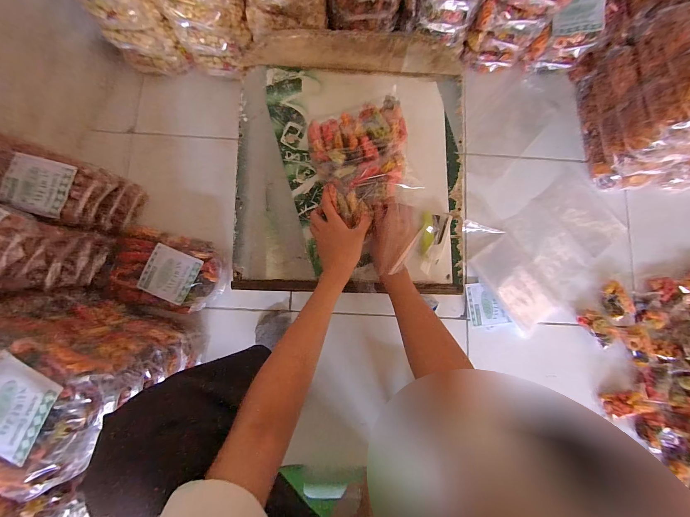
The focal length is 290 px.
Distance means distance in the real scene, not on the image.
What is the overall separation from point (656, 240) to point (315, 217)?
780 mm

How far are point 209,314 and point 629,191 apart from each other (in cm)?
105.3

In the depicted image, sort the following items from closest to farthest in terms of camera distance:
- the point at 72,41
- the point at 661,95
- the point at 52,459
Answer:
1. the point at 52,459
2. the point at 661,95
3. the point at 72,41

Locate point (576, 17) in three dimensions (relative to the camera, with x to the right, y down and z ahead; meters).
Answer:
(0.492, -0.513, 0.624)

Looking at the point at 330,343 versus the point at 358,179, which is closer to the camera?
the point at 358,179

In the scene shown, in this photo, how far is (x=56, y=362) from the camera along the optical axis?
35.2 centimetres

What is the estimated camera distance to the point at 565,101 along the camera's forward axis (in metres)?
0.748

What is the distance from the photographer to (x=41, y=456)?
0.340m

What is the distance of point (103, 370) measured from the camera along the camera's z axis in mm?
381

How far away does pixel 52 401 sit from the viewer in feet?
1.118

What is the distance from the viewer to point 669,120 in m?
0.537

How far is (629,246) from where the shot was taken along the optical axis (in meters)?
0.696

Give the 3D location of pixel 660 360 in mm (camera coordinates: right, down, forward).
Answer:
(700, 227, 651)

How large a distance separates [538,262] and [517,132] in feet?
1.060

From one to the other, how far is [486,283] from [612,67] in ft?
1.787

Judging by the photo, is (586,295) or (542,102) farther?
(542,102)

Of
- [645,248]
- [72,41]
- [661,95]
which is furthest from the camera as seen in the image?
[645,248]

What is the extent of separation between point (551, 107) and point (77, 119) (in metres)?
1.129

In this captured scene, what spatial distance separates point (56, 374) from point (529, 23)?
0.986 m

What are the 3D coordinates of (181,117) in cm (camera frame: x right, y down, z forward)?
(-39.0, -33.6, 69.7)

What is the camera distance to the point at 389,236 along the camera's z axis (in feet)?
1.458

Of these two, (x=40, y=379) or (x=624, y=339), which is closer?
(x=40, y=379)

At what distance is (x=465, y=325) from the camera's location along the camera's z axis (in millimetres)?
662
